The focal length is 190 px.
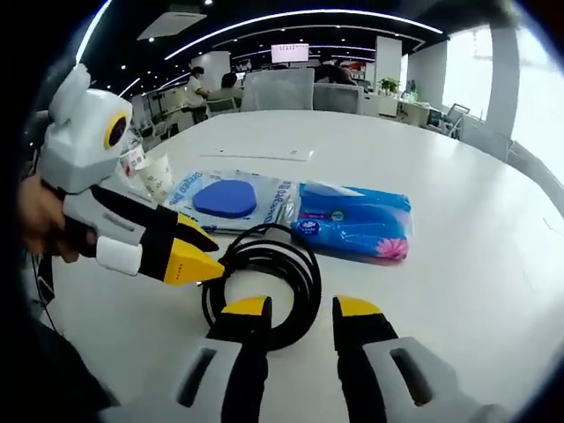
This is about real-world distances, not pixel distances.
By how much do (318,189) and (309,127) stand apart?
0.47m

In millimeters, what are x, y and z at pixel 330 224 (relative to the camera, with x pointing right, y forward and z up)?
(37, 206, -10)

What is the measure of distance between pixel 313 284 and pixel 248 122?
0.77 metres

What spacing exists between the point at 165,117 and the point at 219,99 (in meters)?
2.76

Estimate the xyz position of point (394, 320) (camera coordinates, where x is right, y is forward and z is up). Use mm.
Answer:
(94, 143, -102)

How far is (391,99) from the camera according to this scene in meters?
2.33

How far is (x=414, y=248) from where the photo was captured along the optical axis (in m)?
0.20

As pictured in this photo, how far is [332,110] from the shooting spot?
1254 millimetres

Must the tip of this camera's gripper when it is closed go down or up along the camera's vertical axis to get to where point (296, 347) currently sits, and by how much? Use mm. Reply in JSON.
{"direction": "down", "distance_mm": 58}

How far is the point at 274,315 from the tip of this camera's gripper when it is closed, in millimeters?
57

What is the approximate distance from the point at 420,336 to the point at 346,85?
145.6 centimetres

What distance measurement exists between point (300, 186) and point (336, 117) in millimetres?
666

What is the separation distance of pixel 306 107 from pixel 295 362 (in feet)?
3.83

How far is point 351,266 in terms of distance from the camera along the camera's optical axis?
7.64 inches

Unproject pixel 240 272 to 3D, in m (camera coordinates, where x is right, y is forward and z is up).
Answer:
(-0.063, 0.191, -0.063)

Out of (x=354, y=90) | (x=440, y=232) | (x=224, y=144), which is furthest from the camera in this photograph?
(x=354, y=90)

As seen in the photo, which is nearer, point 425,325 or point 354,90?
point 425,325

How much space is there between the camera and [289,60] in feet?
7.76

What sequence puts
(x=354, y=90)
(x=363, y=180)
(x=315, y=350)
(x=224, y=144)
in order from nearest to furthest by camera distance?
(x=315, y=350), (x=363, y=180), (x=224, y=144), (x=354, y=90)

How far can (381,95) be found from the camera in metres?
2.36

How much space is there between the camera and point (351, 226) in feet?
0.67

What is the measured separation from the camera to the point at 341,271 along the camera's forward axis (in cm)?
19.0

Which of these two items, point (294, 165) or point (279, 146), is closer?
point (294, 165)

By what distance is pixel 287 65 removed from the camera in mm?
2511

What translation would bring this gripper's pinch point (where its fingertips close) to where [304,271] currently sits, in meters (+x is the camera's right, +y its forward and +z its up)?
(-0.005, 0.051, 0.000)

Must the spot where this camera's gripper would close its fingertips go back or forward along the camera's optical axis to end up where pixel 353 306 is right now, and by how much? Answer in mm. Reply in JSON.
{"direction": "back", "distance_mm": 34}

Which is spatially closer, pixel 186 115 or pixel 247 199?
pixel 247 199
